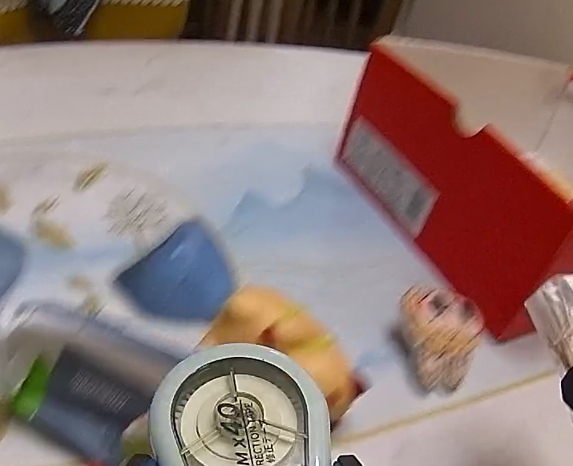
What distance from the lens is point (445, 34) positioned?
1216mm

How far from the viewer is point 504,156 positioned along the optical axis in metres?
0.34

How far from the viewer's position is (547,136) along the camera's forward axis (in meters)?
0.61

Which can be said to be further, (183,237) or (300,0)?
(300,0)

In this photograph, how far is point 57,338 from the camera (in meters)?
0.22

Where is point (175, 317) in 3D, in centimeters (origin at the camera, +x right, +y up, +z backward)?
(-6.0, -4.5, -31.9)

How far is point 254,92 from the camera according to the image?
1.842 ft

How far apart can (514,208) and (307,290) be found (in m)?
0.14

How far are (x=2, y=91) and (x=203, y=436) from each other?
16.92 inches

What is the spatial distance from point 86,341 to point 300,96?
0.41m

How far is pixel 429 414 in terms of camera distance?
30.9 centimetres

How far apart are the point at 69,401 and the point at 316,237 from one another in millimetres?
216

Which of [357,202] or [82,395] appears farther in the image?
[357,202]

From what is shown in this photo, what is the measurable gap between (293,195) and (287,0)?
1.88 meters

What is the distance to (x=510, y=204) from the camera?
13.57 inches

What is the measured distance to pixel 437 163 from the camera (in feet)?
1.30

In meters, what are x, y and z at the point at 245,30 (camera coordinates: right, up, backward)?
(-0.134, 0.717, -2.035)

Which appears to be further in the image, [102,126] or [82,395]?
[102,126]

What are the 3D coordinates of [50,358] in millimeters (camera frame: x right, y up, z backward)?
(-97, -50, -229)

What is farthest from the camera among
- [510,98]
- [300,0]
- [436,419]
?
[300,0]

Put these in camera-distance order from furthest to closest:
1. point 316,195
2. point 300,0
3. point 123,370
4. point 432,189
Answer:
point 300,0 > point 316,195 > point 432,189 > point 123,370

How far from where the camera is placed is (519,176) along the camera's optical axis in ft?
1.10

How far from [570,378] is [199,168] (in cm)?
31.0
